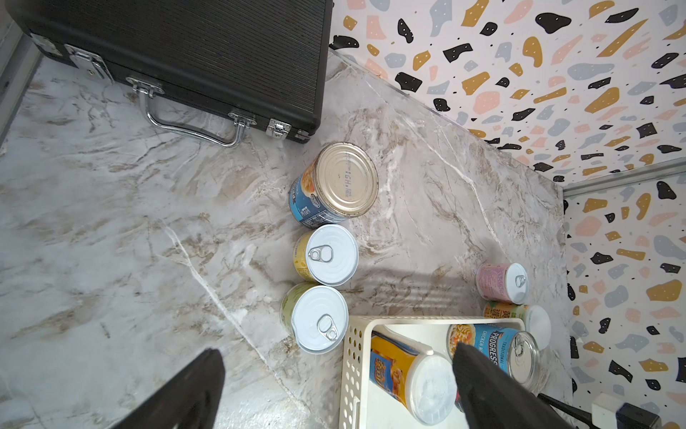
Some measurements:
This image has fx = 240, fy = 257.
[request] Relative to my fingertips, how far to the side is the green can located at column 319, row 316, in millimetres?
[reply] 23 millimetres to the left
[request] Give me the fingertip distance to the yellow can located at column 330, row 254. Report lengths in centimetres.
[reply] 21.6 centimetres
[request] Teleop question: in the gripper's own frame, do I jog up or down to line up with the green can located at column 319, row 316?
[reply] down
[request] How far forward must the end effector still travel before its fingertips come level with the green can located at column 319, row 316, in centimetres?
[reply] 15.2 centimetres
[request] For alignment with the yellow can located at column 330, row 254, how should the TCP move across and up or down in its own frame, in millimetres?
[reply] 11 millimetres to the left and 86 millimetres down
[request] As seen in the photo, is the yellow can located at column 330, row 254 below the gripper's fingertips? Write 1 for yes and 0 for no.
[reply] 0
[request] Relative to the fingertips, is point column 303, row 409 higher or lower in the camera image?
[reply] lower
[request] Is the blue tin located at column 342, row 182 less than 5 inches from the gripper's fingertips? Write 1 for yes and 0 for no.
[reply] 0
